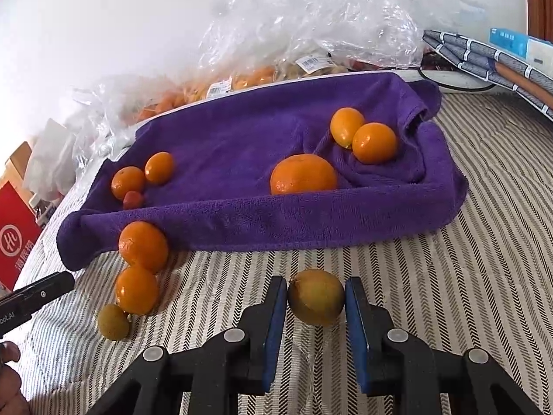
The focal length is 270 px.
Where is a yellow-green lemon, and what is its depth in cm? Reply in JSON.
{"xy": [316, 297], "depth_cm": 11.2}
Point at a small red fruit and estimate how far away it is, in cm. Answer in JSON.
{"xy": [133, 199], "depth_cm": 21.4}
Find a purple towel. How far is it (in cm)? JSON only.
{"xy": [241, 137], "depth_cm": 28.0}
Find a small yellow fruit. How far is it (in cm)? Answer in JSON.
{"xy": [113, 322], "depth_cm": 13.2}
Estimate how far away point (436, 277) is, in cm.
13.6
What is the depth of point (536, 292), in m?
0.111
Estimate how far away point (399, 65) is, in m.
0.283
